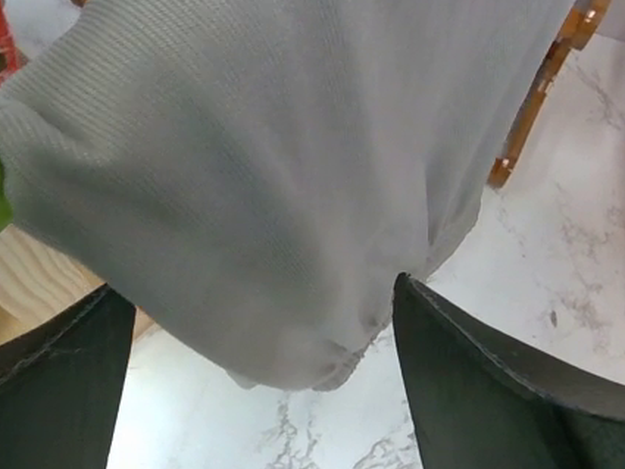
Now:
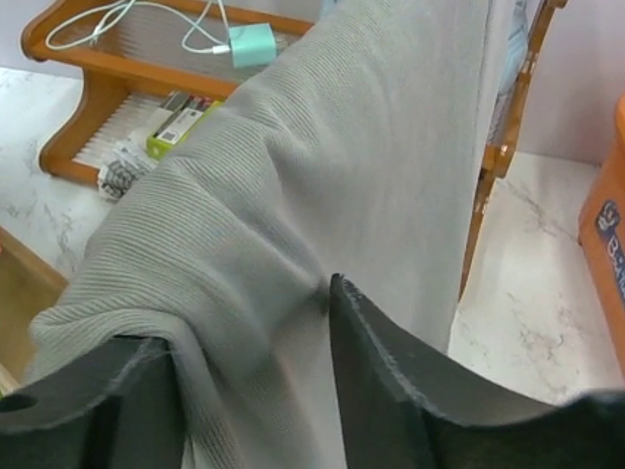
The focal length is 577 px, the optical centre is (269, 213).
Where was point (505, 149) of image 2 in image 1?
[591, 14]
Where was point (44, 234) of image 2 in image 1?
hidden
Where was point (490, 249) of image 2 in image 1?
[545, 135]
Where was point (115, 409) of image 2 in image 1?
on the gripper
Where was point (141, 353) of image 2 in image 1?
on the gripper
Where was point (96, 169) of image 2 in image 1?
hidden
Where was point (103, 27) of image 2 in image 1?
out of view
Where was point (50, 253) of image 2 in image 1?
hidden
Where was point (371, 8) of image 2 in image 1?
out of view
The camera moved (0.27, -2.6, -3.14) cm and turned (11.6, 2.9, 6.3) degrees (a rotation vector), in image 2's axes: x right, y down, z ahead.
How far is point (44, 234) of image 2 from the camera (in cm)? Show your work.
Same point in image 1: hidden, so can't triangulate
Depth ≈ 63.7 cm
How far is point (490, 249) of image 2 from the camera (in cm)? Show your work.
Same point in image 1: (545, 135)
Lens distortion: small
Without the rotation = (545, 135) rotated by (-11.6, -2.9, -6.3) degrees = (503, 225)
Disparity in y = 225 - 249 = -24 px
Pixels from centre = 225 - 213 = 12 px
Depth = (focal length · move down - pixels from centre · move ahead) / disparity = (577 · (-2.6) - 12 · (-3.14)) / (-24) = (-1500.2 - (-37.68)) / (-24) = -1462.52 / (-24) = 60.9 cm
